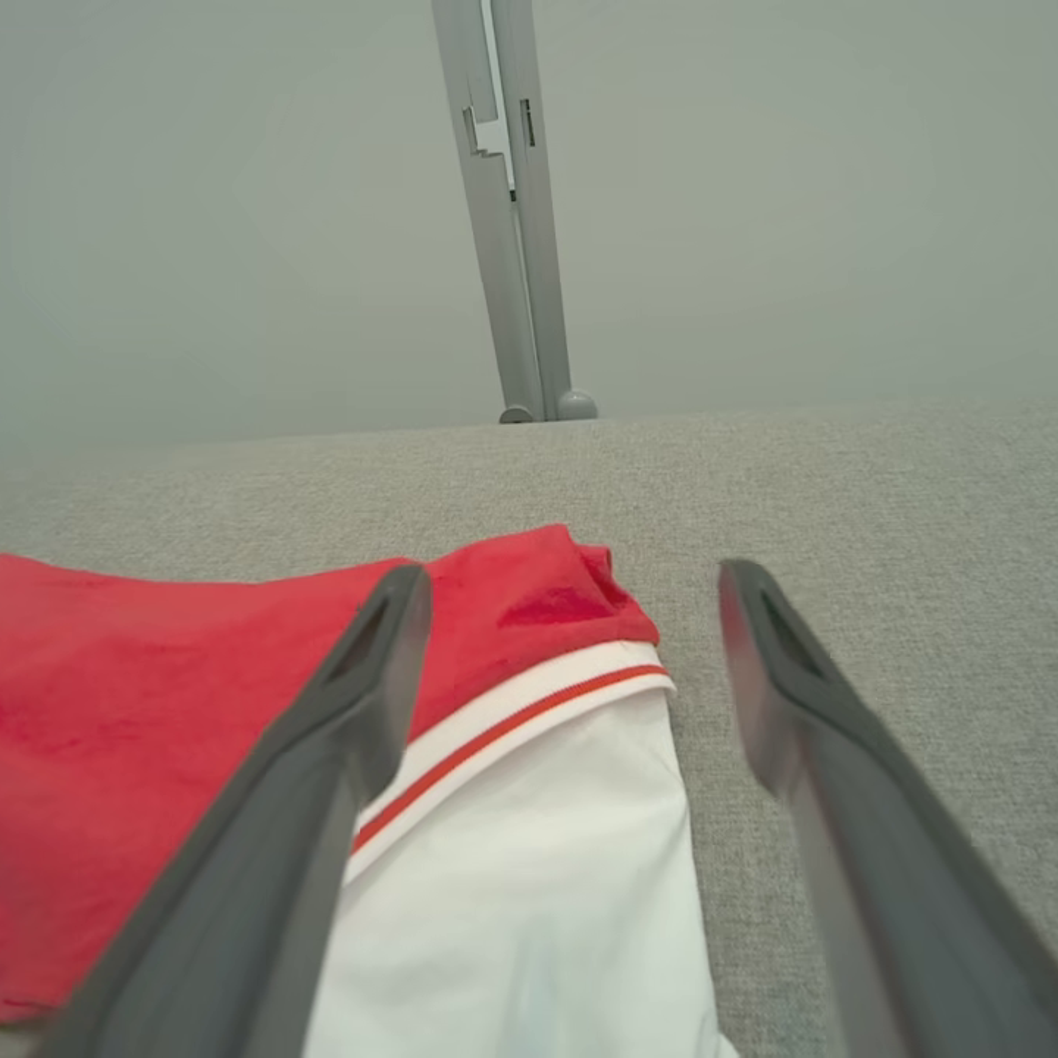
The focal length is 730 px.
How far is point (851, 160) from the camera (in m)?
0.58
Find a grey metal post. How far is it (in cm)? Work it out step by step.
Position in the image: (512, 207)
Edges: (468, 216), (551, 203)
Size in the image = √((551 - 468)² + (216 - 203)²) = 84 px
True size ≈ 7.3 cm
Distance from the camera = focal length × true size / size in the image = 730 × 7.3 / 84 = 63.4 cm
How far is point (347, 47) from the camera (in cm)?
56.4
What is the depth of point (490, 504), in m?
0.34
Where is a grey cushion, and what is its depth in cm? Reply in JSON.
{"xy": [930, 485], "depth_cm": 31.5}
